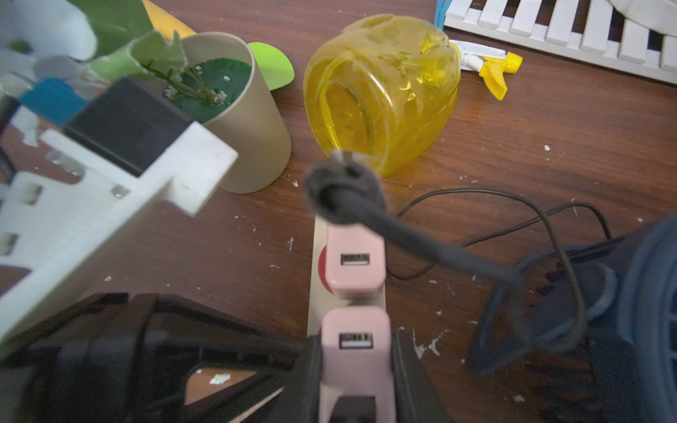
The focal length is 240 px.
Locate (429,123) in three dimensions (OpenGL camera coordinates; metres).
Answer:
(0.048, 0.051, -0.143)

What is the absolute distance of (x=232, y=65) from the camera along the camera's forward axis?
0.560 ft

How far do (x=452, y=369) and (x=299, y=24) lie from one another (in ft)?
1.14

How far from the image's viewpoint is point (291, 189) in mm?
202

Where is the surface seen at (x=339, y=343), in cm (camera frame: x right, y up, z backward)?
(-0.3, -3.8, -7.3)

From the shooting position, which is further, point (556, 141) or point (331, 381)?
point (556, 141)

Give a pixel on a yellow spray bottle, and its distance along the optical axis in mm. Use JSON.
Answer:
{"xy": [380, 91], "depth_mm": 119}

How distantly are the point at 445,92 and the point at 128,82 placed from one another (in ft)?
0.50

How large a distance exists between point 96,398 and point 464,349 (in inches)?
6.63

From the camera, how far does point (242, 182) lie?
0.617 ft

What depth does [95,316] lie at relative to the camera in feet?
0.25

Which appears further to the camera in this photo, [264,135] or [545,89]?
[545,89]

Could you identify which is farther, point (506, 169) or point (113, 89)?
point (506, 169)

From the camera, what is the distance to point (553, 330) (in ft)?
0.30

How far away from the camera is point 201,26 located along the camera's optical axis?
0.29 metres

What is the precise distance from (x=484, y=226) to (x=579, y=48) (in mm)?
183

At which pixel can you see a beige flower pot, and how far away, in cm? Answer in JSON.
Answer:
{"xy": [252, 139], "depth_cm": 16.4}

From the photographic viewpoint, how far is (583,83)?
20.9 cm

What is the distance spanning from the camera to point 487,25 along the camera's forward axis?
22.6 centimetres
